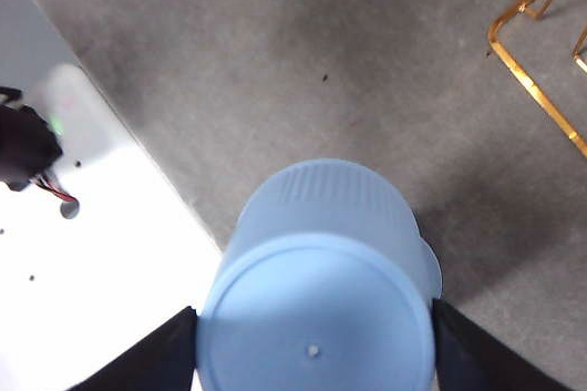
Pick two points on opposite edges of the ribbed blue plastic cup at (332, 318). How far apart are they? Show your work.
True size ≈ 5.5 cm
Edge pixels: (218, 271), (435, 361)
Size in pixels = √((435 - 218)² + (361 - 271)²) = 235 px
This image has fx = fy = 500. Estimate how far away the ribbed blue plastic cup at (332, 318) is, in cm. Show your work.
Depth = focal length × true size / size in pixels = 500 × 5.5 / 235 = 11.7 cm
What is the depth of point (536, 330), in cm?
35.3
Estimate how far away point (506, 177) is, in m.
0.362
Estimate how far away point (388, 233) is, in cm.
12.8
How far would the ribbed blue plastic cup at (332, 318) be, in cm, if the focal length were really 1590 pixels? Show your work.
Depth = focal length × true size / size in pixels = 1590 × 5.5 / 235 = 37.2 cm
